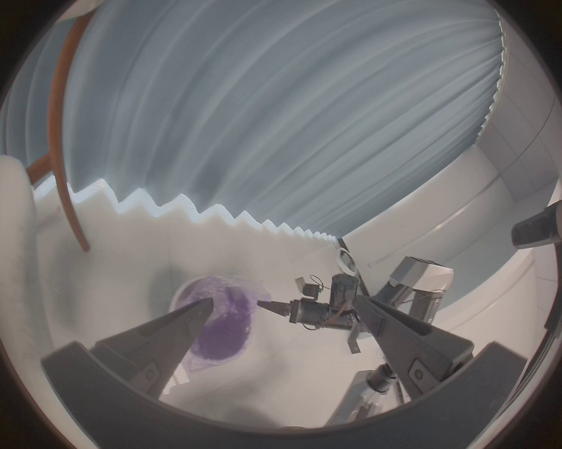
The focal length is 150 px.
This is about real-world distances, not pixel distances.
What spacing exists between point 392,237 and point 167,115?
2546 mm

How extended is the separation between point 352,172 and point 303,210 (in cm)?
44.4

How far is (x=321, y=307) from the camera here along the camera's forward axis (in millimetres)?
291

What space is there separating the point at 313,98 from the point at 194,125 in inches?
14.60

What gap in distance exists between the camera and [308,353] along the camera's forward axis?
727 millimetres

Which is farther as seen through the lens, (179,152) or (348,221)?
(348,221)

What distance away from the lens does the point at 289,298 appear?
35.55 inches

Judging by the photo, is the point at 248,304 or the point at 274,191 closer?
the point at 248,304

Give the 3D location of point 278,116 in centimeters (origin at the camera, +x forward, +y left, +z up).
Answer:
(42.8, 0.6, 35.0)

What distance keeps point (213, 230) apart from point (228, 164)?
0.378 meters

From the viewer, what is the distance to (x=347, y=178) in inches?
36.42

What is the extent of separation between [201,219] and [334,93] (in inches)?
32.81

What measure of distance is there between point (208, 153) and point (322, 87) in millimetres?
477

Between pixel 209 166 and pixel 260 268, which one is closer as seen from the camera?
pixel 209 166

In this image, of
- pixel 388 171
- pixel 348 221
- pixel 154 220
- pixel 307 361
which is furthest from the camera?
pixel 348 221

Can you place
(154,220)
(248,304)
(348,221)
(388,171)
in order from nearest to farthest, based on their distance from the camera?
(248,304)
(154,220)
(388,171)
(348,221)

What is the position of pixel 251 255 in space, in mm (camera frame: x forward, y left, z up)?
(881, 167, -179)

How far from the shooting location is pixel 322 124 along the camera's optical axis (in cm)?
53.8

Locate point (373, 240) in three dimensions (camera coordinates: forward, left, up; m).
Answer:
(2.042, -1.383, -0.233)

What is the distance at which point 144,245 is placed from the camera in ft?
1.524

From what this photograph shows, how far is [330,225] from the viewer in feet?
5.422

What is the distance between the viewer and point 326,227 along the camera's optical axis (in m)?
1.667

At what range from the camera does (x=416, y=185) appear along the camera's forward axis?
4.842 feet
